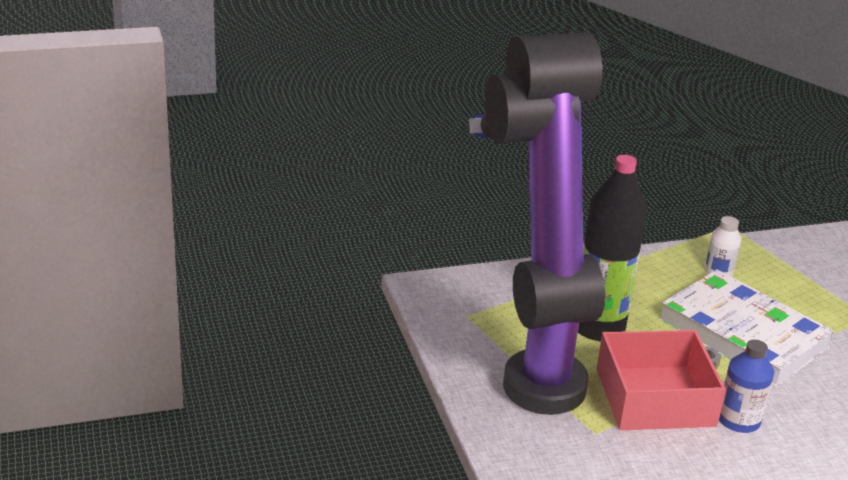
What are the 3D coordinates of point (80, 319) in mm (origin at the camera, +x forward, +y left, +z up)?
(2773, 749, -173)

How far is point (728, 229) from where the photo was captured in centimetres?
218.4

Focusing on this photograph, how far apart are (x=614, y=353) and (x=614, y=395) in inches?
3.85

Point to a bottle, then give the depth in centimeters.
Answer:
[615, 244], 195.2 centimeters

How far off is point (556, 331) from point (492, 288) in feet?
1.108

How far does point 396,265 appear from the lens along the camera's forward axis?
355.3cm

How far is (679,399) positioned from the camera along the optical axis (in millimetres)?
1851

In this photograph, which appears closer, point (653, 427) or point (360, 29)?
point (653, 427)

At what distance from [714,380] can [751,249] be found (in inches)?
19.72

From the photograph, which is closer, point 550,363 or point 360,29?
point 550,363

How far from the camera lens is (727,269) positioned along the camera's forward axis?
2215 millimetres

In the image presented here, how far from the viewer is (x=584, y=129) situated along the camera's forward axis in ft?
14.182

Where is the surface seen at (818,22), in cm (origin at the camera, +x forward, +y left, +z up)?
(464.2, -144.0, 79.4)

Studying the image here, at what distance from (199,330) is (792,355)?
1703 millimetres

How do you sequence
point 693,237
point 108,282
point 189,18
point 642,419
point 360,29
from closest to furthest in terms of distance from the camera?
point 642,419 → point 108,282 → point 693,237 → point 189,18 → point 360,29

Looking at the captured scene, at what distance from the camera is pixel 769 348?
6.576 ft

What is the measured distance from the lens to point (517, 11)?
16.977ft

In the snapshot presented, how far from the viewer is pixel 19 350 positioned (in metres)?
2.771
